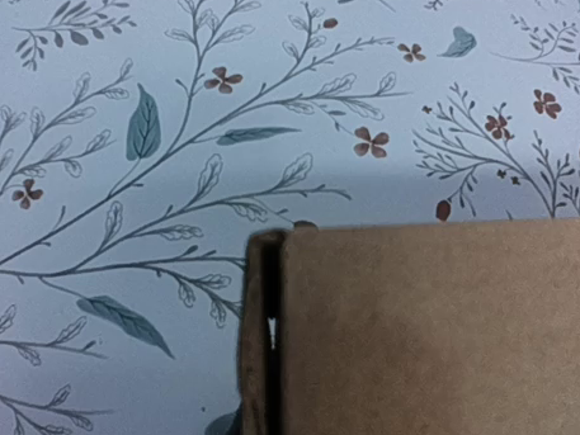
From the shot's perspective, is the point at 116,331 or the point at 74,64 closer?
the point at 116,331

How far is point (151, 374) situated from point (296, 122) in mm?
100

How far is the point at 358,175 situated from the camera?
15.0 cm

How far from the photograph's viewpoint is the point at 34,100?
0.155m

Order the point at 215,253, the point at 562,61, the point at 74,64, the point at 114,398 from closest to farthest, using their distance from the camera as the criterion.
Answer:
the point at 114,398 < the point at 215,253 < the point at 74,64 < the point at 562,61

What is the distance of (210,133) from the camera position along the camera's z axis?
153 millimetres

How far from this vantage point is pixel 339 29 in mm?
178

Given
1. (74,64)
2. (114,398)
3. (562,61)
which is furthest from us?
(562,61)

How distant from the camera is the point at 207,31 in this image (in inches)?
6.82

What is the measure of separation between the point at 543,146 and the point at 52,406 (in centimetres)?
20.8

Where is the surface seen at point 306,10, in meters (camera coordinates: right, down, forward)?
(0.008, -0.094, 0.182)

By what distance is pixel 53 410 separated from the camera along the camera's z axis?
11.2 centimetres

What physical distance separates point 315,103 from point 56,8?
0.464ft

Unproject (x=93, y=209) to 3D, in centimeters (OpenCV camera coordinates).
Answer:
(-6.8, -0.2, 13.8)

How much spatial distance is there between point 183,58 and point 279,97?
0.045m

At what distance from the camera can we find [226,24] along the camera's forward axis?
17.6 centimetres

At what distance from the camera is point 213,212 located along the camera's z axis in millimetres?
141

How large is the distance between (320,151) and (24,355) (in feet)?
0.405

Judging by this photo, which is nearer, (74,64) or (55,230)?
(55,230)

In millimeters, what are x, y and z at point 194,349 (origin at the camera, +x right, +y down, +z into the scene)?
(-28, 40, 124)

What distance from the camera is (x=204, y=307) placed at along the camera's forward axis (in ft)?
0.423

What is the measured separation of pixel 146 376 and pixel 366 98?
0.417 feet
